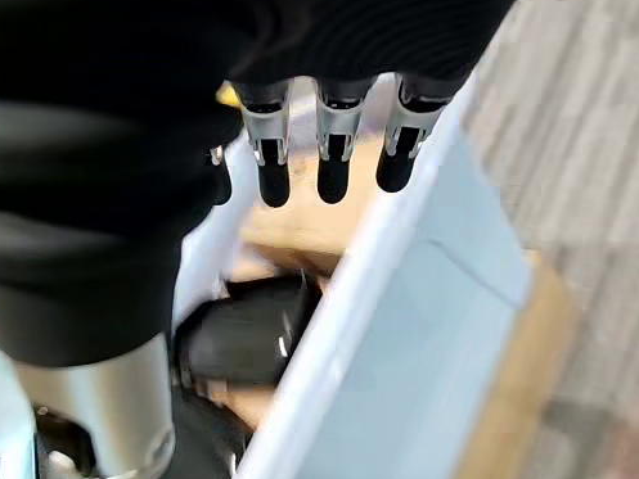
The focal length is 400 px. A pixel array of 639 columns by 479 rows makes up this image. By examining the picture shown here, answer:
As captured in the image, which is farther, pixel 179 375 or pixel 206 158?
pixel 179 375

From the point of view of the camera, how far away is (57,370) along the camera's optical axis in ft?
0.196

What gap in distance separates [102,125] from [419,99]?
0.280ft

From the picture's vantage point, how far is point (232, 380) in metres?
0.364

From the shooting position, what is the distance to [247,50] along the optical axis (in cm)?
5.7

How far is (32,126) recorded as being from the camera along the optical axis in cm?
4.4

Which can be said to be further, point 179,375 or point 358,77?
point 179,375

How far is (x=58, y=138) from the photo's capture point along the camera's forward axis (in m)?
0.044

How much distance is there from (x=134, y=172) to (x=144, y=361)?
0.108ft

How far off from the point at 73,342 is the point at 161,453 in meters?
0.037

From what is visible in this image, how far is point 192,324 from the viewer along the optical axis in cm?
46.0

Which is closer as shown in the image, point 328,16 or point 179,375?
point 328,16

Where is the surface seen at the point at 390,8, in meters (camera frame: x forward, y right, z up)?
(0.069, 0.011, 0.037)

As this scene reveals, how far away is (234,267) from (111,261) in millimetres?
452

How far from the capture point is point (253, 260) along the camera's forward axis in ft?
1.568

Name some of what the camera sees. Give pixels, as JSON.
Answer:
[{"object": "box", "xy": [361, 365]}]

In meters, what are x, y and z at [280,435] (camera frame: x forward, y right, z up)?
(0.196, -0.019, -0.098)

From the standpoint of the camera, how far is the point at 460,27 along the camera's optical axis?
0.253 ft
